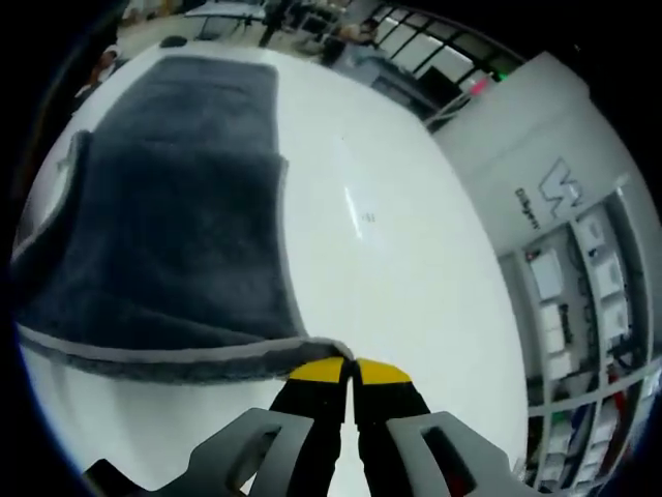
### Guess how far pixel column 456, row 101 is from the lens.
The depth is 1.831 metres.

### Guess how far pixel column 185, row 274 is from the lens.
The depth is 0.153 metres.

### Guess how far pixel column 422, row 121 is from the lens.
The depth is 2.176 metres.

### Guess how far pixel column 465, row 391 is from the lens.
The depth is 0.296 metres.

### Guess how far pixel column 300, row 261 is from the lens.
The depth is 0.233 metres.

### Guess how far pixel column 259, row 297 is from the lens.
The depth is 0.188 metres.

